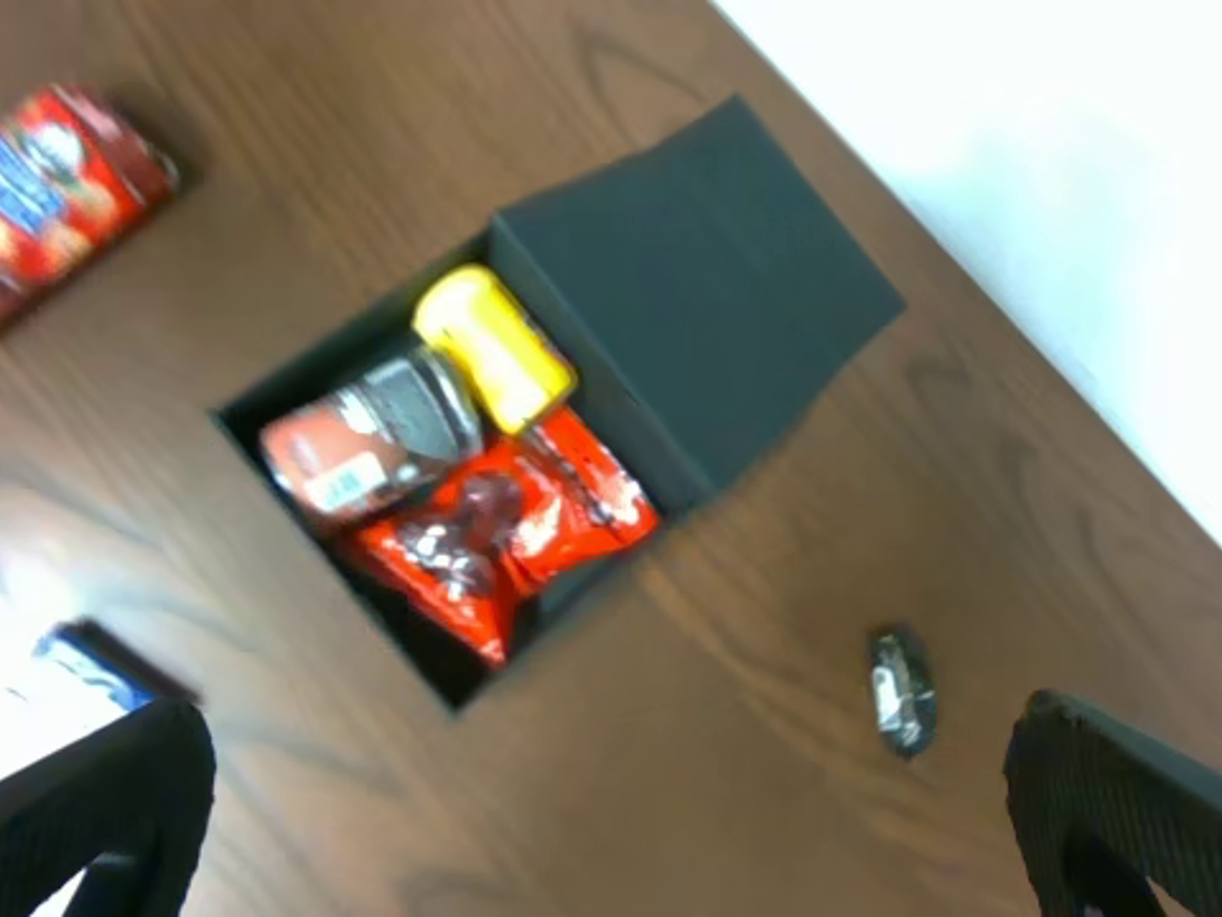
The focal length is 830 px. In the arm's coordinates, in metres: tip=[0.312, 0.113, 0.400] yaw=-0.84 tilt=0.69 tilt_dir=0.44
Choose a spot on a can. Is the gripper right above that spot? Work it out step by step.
Can: at (383, 434)
Spot straight below the gripper: (443, 668)
Error right in the picture ~ -0.039 m
Error up in the picture ~ 0.118 m
Picture right, in the arm's axes = (cos(yaw), sin(yaw)) = (cos(-0.84), sin(-0.84)) = (0.667, -0.745)
Picture up, in the arm's axes = (-sin(yaw), cos(yaw)) = (0.745, 0.667)
Move = error right * picture right + error up * picture up = -0.039 * (0.667, -0.745) + 0.118 * (0.745, 0.667) = (0.062, 0.108) m
Goal = tip + move = (0.312, 0.113) + (0.062, 0.108) = (0.374, 0.221) m
Length of the move = sqrt(0.062**2 + 0.108**2) = 0.125 m
Lined up (within 0.02 m)? 0.125 >= 0.02, so no
